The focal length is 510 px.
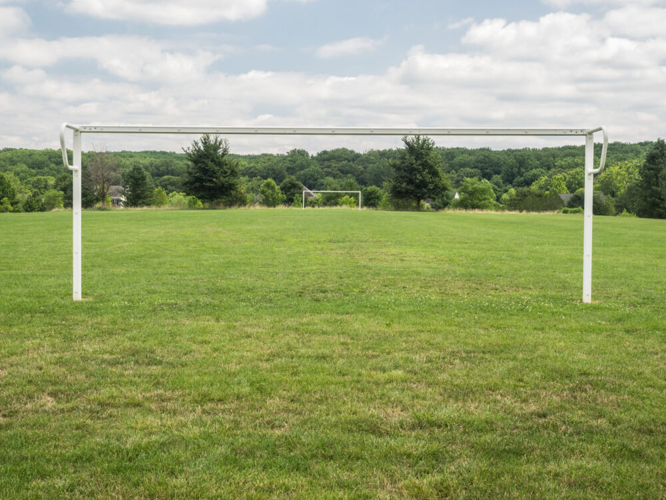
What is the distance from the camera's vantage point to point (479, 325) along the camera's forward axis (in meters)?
7.55

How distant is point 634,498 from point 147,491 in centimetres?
288

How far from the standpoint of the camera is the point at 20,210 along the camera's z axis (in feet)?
239

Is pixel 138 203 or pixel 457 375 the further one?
pixel 138 203

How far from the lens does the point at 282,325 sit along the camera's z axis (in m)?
7.49

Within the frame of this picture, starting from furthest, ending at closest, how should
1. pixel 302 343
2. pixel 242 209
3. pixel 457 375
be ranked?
pixel 242 209
pixel 302 343
pixel 457 375

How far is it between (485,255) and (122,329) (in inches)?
490

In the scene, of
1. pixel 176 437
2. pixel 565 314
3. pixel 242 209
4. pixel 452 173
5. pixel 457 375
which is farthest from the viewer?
pixel 452 173

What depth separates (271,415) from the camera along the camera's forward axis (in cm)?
417

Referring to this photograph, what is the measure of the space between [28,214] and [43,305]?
121 feet

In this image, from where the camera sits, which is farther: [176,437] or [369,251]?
[369,251]

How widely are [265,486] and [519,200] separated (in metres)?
68.4

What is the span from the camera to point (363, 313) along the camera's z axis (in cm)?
838

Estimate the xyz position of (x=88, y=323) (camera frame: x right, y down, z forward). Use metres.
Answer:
(-3.55, 1.07, 7.46)

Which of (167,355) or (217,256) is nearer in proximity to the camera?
(167,355)

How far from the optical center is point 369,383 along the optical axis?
195 inches

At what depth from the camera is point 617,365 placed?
5.60 meters

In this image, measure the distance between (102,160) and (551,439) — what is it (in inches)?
2628

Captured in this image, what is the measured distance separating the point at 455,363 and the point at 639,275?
9.59m

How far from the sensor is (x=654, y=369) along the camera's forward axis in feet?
17.9

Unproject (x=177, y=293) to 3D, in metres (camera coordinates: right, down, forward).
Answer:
(-3.04, 0.84, 10.05)

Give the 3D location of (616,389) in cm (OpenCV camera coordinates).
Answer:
(268, 132, 487)

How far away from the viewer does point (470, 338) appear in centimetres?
674
